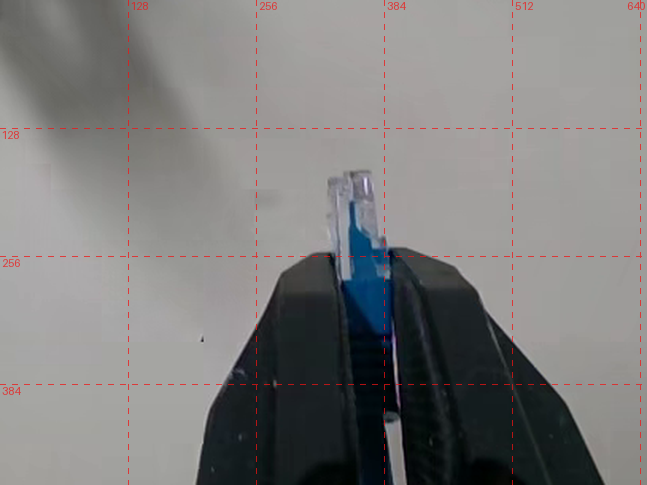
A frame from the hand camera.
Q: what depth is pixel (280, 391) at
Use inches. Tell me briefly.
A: Roughly 2.6 inches.
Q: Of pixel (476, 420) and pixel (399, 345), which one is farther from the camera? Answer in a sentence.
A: Pixel (399, 345) is farther.
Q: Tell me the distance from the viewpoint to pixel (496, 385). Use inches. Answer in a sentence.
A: I'd say 2.6 inches.
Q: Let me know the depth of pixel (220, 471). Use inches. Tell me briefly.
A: Around 2.4 inches.
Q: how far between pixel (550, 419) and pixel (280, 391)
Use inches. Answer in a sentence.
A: My estimate is 1.1 inches.
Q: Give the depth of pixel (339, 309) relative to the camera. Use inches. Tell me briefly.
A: Roughly 3.0 inches from the viewpoint.
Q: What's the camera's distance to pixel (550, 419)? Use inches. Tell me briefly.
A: 2.6 inches from the camera.
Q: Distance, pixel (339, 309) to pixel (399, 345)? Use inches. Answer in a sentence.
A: That's roughly 0.5 inches.
